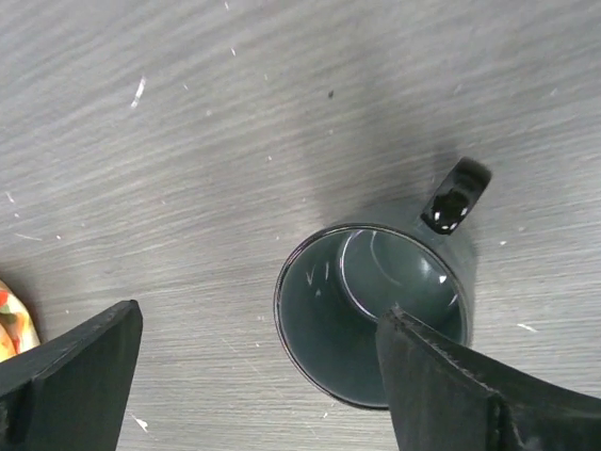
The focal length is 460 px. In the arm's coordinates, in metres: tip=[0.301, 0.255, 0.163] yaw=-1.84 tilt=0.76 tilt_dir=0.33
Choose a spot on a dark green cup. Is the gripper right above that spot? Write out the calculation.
Dark green cup: at (389, 260)
Going straight down, the gripper lands at: (378, 232)
Gap right in the image ≈ 0.008 m
Gap up in the image ≈ -0.018 m
Image right, in the arm's axes = (cos(yaw), sin(yaw)) = (cos(-1.84), sin(-1.84)) = (-0.266, -0.964)
Image up, in the arm's axes = (-sin(yaw), cos(yaw)) = (0.964, -0.266)
Move = gap right × image right + gap up × image up = 0.008 × (-0.266, -0.964) + (-0.018) × (0.964, -0.266) = (-0.019, -0.003) m
New position = tip + move = (0.301, 0.255) + (-0.019, -0.003) = (0.282, 0.252) m
Length of the move = √((-0.019)² + (-0.003)²) = 0.019 m
Lined up (within 0.02 m)? 0.019 < 0.02, so yes
